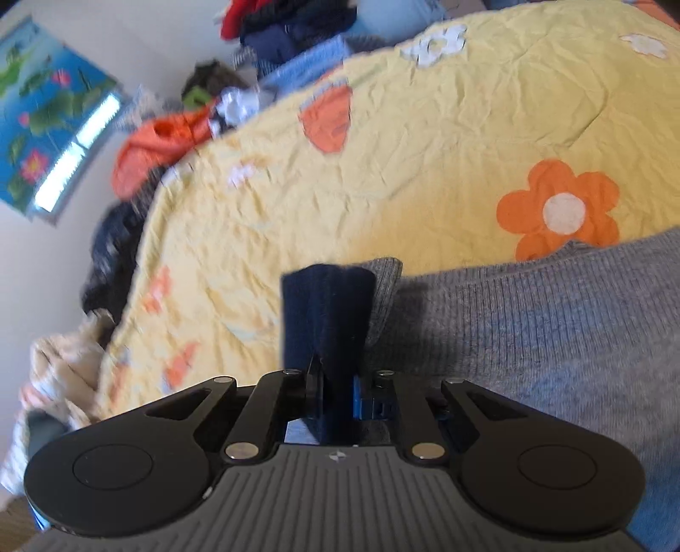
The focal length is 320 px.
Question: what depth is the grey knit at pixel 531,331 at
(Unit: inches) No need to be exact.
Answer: Roughly 6 in.

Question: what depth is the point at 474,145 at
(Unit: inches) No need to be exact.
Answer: Roughly 9 in.

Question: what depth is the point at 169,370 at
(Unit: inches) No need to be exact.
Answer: Roughly 15 in.

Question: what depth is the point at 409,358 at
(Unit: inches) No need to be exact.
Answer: Roughly 7 in.

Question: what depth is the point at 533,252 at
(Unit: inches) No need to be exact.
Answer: Roughly 7 in.

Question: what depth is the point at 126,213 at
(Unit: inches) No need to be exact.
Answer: Roughly 30 in.

